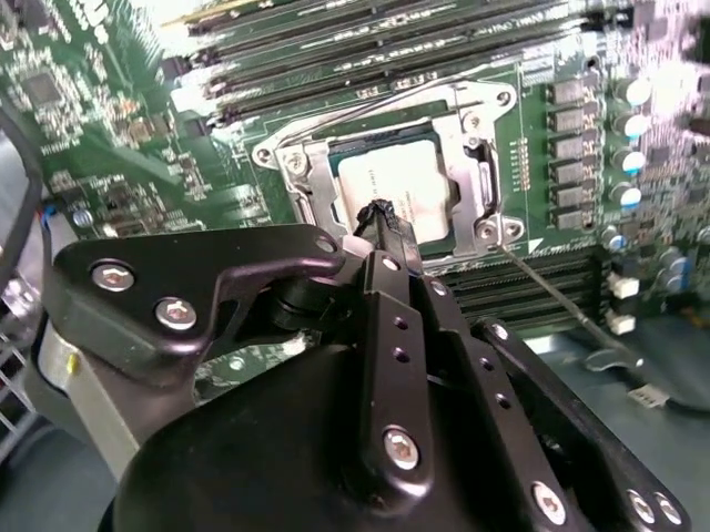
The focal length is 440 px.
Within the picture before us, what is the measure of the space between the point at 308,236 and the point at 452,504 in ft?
0.233

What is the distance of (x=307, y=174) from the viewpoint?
17.6 cm

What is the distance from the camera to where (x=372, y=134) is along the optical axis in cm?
16.8

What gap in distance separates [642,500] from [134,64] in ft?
0.643

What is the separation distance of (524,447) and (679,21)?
0.161 meters

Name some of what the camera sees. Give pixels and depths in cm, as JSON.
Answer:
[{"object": "motherboard", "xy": [100, 111], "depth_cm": 17.0}]

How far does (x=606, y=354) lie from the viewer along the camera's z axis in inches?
7.95

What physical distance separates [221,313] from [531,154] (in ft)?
0.454

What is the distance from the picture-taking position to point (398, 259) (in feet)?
0.435

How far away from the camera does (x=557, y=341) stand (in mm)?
220

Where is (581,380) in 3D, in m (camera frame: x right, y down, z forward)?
(0.105, 0.054, 0.200)

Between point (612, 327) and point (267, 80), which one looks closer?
point (267, 80)

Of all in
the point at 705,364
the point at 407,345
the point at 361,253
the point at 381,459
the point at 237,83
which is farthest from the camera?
the point at 705,364

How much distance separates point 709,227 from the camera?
0.621ft

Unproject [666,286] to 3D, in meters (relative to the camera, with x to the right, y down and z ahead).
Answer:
(0.143, 0.011, 0.199)

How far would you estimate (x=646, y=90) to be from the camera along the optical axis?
0.506ft

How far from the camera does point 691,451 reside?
161 millimetres

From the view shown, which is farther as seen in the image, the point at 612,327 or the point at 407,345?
the point at 612,327
